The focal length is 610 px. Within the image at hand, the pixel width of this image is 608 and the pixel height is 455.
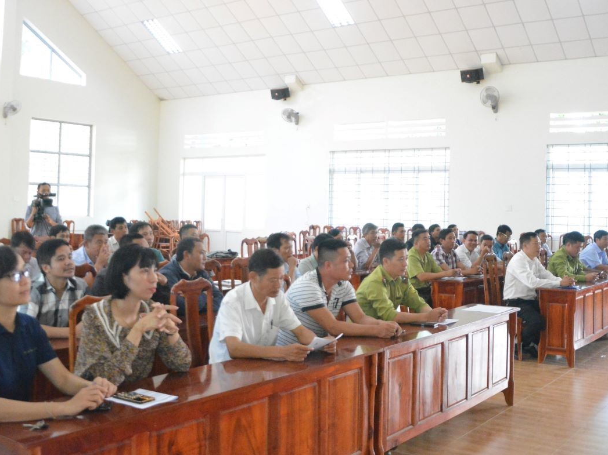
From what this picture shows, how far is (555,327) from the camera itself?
5.22 m

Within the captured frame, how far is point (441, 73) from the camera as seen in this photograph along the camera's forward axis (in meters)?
10.8

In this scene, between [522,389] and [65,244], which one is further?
[522,389]

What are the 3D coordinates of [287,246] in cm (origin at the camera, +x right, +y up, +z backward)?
(-12, -14, -450)

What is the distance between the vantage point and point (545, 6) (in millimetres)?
8766

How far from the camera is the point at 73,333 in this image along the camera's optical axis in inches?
89.1

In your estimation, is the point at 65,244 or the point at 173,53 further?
the point at 173,53

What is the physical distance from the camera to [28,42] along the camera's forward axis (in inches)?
453

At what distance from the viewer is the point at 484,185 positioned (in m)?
10.5

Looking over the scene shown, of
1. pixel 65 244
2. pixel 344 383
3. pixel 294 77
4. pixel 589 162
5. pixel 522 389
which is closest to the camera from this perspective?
pixel 344 383

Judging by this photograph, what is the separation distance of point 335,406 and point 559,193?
28.4ft

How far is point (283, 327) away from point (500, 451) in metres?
1.41

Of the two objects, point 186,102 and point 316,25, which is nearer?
point 316,25

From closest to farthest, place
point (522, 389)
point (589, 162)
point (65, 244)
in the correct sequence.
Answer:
point (65, 244) → point (522, 389) → point (589, 162)

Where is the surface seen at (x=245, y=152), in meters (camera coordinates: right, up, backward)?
(-1.24, 1.61, -13.10)

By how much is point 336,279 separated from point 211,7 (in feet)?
29.3

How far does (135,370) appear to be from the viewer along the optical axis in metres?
2.22

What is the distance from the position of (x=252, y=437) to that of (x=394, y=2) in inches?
340

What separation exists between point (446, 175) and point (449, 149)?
476mm

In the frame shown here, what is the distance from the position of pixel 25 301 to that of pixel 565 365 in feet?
15.0

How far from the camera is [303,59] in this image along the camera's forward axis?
37.8 ft

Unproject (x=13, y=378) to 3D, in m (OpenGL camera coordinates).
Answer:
(-0.87, -0.45, -1.87)

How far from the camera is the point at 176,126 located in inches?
555
